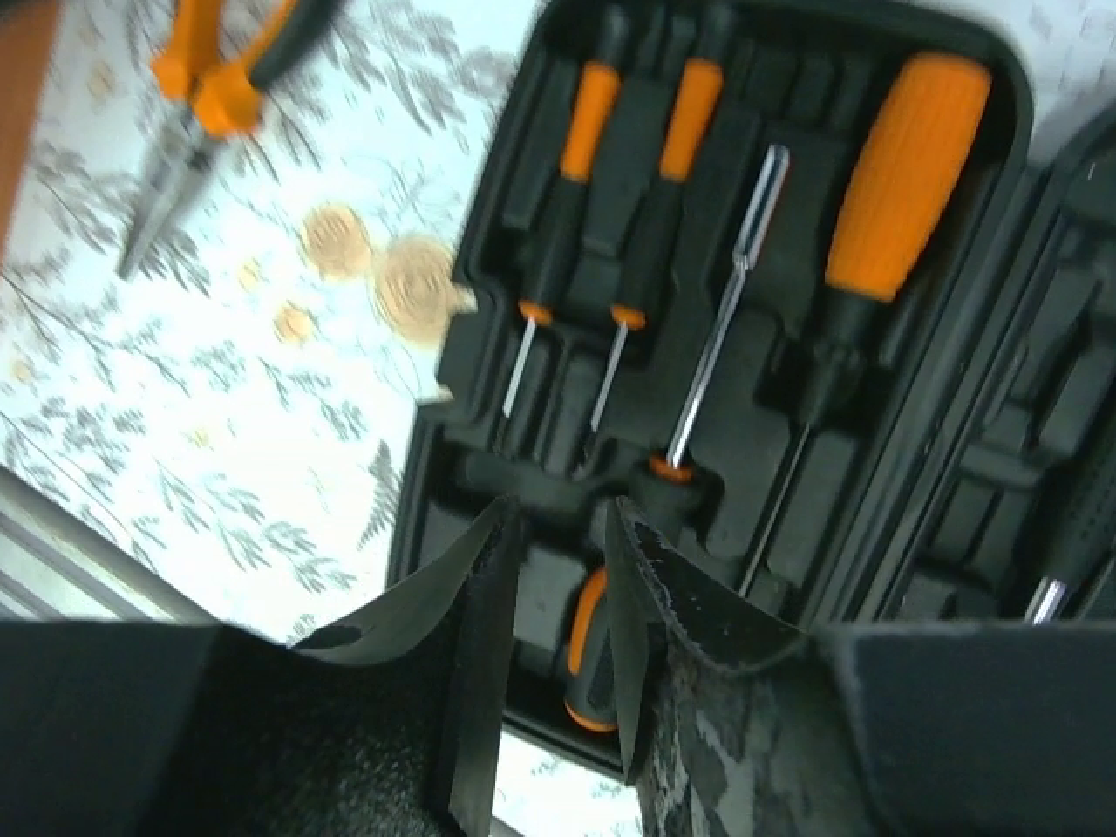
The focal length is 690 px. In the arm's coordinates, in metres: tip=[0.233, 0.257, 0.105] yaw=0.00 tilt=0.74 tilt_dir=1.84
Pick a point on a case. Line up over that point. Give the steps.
Case: pixel (954, 443)
Going straight down, the gripper lands at: (620, 443)
Offset right in the image ≈ 0.098 m
Offset up in the image ≈ 0.005 m
Image right, in the arm's axes = (cos(yaw), sin(yaw)) = (cos(0.00), sin(0.00)) = (1.000, 0.000)
Image up, in the arm's axes = (-sin(yaw), cos(yaw)) = (0.000, 1.000)
Move = offset right · image right + offset up · image up = 0.098 · (1.000, 0.000) + 0.005 · (0.000, 1.000) = (0.098, 0.005) m
New position = tip + move = (0.233, 0.257) + (0.098, 0.005) = (0.331, 0.262) m
Distance to move = √(0.098² + 0.005²) = 0.098 m
Lined up before moving (within 0.02 m)? 0.098 ≥ 0.02, so no
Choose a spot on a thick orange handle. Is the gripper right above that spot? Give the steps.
Thick orange handle: pixel (192, 53)
Going straight down, the gripper lands at: (620, 443)
Offset right in the image ≈ -0.158 m
Offset up in the image ≈ 0.136 m
Image right, in the arm's axes = (cos(yaw), sin(yaw)) = (cos(0.00), sin(0.00)) = (1.000, 0.000)
Image up, in the arm's axes = (-sin(yaw), cos(yaw)) = (0.000, 1.000)
Move = offset right · image right + offset up · image up = -0.158 · (1.000, 0.000) + 0.136 · (0.000, 1.000) = (-0.158, 0.136) m
New position = tip + move = (0.233, 0.257) + (-0.158, 0.136) = (0.075, 0.393) m
Distance to move = √((-0.158)² + 0.136²) = 0.208 m
Lined up (within 0.02 m)? 0.208 ≥ 0.02, so no
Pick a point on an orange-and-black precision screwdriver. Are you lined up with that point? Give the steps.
Orange-and-black precision screwdriver: pixel (548, 278)
Going straight down, the gripper lands at: (620, 443)
Offset right in the image ≈ -0.024 m
Offset up in the image ≈ 0.053 m
Image right, in the arm's axes = (cos(yaw), sin(yaw)) = (cos(0.00), sin(0.00)) = (1.000, 0.000)
Image up, in the arm's axes = (-sin(yaw), cos(yaw)) = (0.000, 1.000)
Move = offset right · image right + offset up · image up = -0.024 · (1.000, 0.000) + 0.053 · (0.000, 1.000) = (-0.024, 0.053) m
New position = tip + move = (0.233, 0.257) + (-0.024, 0.053) = (0.209, 0.310) m
Distance to move = √((-0.024)² + 0.053²) = 0.058 m
Lined up (within 0.02 m)? 0.058 ≥ 0.02, so no
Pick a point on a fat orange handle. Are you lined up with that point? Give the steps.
Fat orange handle: pixel (925, 131)
Going straight down, the gripper lands at: (620, 443)
Offset right in the image ≈ 0.083 m
Offset up in the image ≈ 0.090 m
Image right, in the arm's axes = (cos(yaw), sin(yaw)) = (cos(0.00), sin(0.00)) = (1.000, 0.000)
Image up, in the arm's axes = (-sin(yaw), cos(yaw)) = (0.000, 1.000)
Move = offset right · image right + offset up · image up = 0.083 · (1.000, 0.000) + 0.090 · (0.000, 1.000) = (0.083, 0.090) m
New position = tip + move = (0.233, 0.257) + (0.083, 0.090) = (0.316, 0.347) m
Distance to move = √(0.083² + 0.090²) = 0.122 m
Lined up (within 0.02 m)? 0.122 ≥ 0.02, so no
